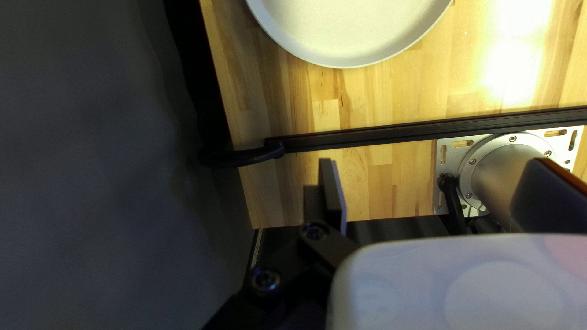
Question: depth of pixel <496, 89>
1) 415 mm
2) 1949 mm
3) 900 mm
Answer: 1

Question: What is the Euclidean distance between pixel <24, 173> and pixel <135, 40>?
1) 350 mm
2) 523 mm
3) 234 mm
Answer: 3

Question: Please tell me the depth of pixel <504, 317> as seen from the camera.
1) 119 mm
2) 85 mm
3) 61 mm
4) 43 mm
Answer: 3

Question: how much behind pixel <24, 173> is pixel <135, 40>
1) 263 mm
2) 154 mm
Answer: 2

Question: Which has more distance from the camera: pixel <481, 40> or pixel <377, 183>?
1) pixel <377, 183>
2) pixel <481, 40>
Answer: 1

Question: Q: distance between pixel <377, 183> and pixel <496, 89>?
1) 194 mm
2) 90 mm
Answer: 1

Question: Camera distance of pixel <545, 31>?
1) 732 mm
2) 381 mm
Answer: 2

